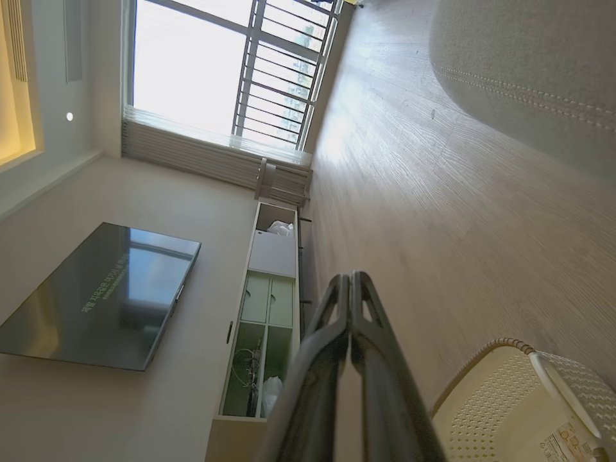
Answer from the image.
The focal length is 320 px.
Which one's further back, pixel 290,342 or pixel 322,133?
It's pixel 322,133.

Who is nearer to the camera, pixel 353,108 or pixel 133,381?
I'd say pixel 133,381.

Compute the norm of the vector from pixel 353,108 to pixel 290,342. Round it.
I'd say 1.5 m.

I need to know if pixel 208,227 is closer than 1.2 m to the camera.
no

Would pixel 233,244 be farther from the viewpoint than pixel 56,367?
yes

